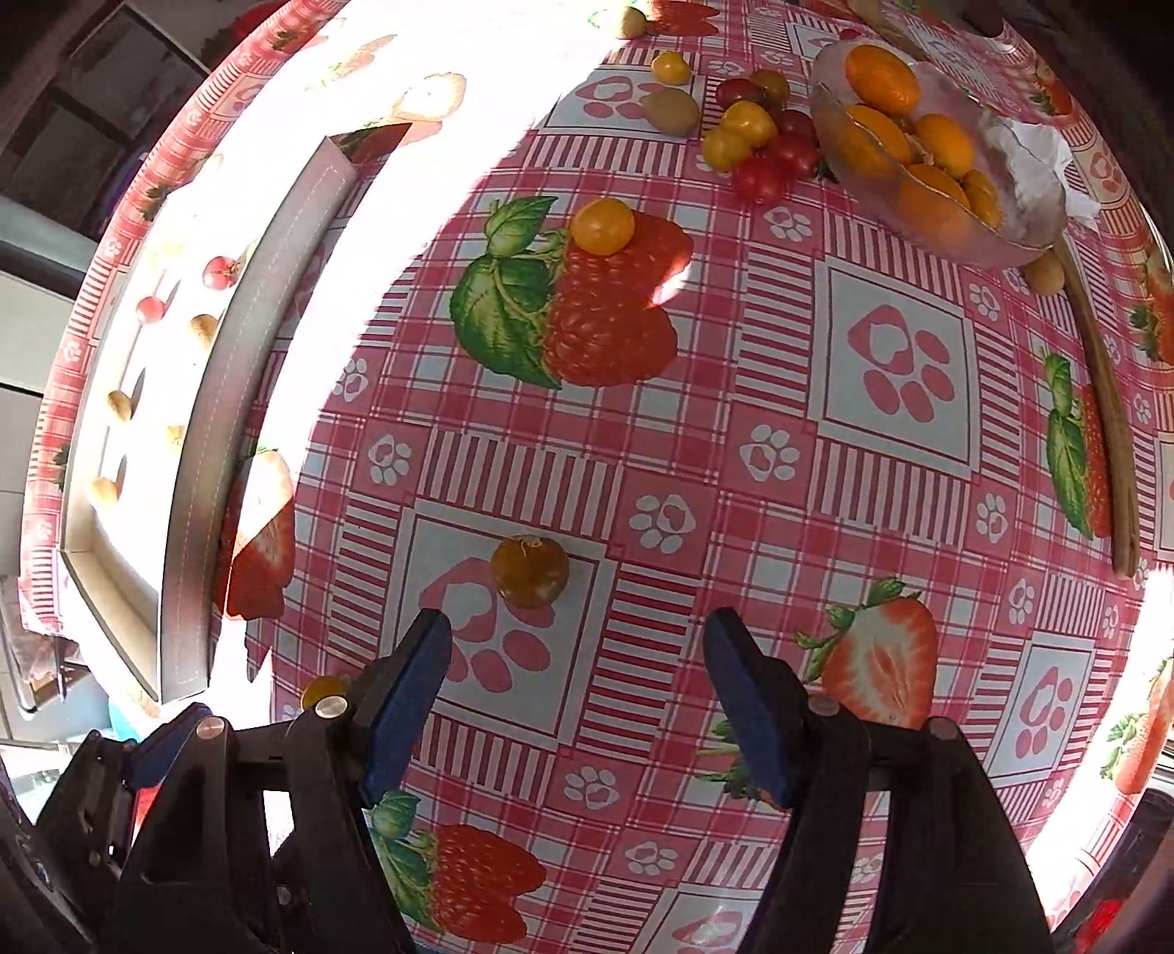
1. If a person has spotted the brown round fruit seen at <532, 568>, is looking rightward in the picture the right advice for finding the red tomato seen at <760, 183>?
Yes.
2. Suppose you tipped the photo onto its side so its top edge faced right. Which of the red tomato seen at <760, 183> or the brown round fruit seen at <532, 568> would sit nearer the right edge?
The red tomato.
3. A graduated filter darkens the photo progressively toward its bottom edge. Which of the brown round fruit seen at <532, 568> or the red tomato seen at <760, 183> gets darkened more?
The brown round fruit.
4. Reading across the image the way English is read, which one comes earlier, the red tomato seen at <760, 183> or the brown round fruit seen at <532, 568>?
The brown round fruit.
